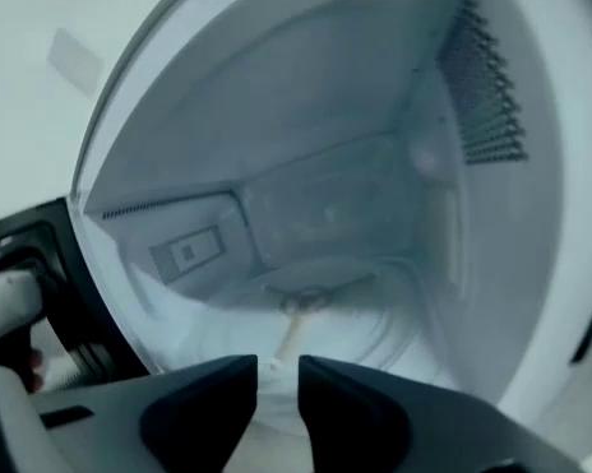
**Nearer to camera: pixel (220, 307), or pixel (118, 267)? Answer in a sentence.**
Pixel (118, 267) is closer.

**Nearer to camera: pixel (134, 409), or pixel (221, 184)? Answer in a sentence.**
Pixel (134, 409) is closer.

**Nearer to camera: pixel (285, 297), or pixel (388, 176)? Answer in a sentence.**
Pixel (285, 297) is closer.

